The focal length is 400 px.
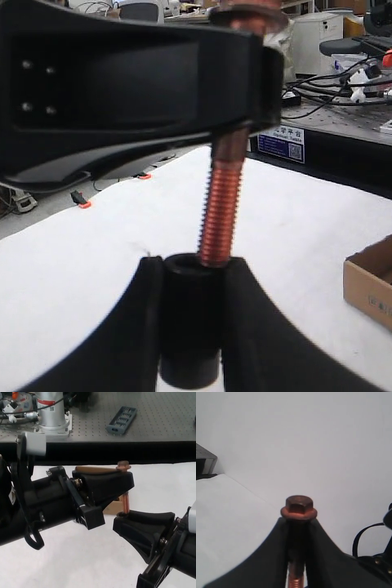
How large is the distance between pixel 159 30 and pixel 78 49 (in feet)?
0.071

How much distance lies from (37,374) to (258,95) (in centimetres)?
39.7

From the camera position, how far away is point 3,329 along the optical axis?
18.12 inches

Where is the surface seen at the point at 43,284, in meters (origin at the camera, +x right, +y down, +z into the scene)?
(-0.196, 0.114, 0.521)

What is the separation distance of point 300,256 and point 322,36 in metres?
3.121

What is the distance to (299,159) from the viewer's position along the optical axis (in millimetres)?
767

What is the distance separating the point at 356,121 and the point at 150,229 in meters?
0.411

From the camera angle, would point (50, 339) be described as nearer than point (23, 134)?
No

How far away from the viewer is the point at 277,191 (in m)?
0.652

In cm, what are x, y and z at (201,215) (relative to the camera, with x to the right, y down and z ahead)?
(0.8, 2.9, 61.5)

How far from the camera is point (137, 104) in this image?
99mm

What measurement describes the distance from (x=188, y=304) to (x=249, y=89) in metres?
0.057

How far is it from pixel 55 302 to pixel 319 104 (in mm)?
615

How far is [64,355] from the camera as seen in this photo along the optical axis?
415 millimetres

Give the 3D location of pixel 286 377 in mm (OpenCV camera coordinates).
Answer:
(15, 31, 70)

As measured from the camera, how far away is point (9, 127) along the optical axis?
105mm

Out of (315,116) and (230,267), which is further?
(315,116)

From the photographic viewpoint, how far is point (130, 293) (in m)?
0.101

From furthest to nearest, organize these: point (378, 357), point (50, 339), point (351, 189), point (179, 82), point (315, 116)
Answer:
1. point (315, 116)
2. point (351, 189)
3. point (50, 339)
4. point (378, 357)
5. point (179, 82)

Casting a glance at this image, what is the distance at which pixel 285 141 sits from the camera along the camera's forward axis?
2.555 ft

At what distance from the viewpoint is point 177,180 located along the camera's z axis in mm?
732

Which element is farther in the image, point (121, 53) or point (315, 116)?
point (315, 116)

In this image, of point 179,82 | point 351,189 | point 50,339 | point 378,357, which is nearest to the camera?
point 179,82
